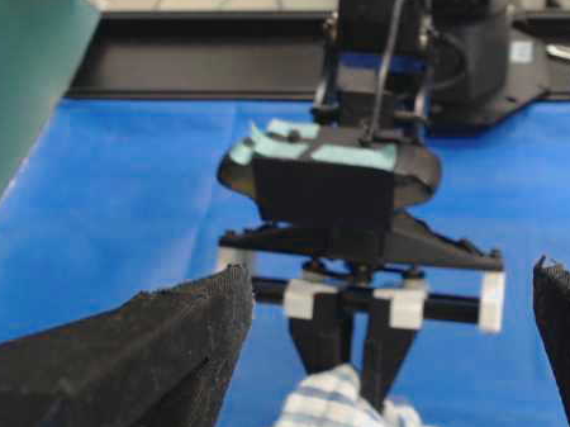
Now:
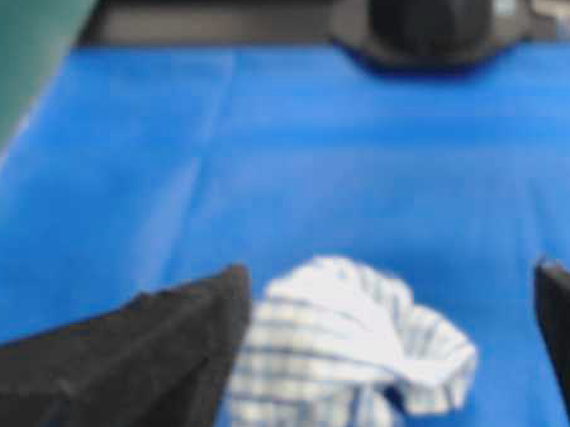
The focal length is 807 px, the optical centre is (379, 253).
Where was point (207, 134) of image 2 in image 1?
[205, 199]
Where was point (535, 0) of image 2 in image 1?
[552, 45]
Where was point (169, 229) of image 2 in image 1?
hidden
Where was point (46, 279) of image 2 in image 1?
hidden
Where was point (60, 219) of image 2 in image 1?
[48, 298]
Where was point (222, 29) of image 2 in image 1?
[224, 72]
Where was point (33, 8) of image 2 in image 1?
[25, 54]
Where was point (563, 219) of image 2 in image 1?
out of view
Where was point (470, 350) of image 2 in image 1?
out of view
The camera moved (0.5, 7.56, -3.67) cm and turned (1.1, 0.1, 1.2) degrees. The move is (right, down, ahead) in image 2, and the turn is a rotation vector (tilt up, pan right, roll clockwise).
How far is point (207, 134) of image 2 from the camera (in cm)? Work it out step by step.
Match in image 1: (205, 199)
Lens distortion: small
Corrected for the turn = (205, 199) rotated by (-1.1, -0.1, -1.2) degrees = (203, 218)
Parallax in y = 218 - 134 = 84 px
Pixels from centre = 218 - 253 = -35 px
Depth = (focal length * move down - pixels from centre * move ahead) / parallax = (807 * 7.56 - (-35) * (-3.67)) / 84 = (6100.92 - 128.45) / 84 = 5972.47 / 84 = 71.1 cm
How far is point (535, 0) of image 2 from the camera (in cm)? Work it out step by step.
Match in image 1: (552, 45)
Lens distortion: small
Corrected for the turn = (552, 45) rotated by (-1.1, -0.1, -1.2) degrees = (545, 58)
Parallax in y = 58 - 0 = 58 px
Pixels from centre = 58 - 253 = -195 px
Depth = (focal length * move down - pixels from centre * move ahead) / parallax = (807 * 7.56 - (-195) * (-3.67)) / 58 = (6100.92 - 715.65) / 58 = 5385.27 / 58 = 92.8 cm
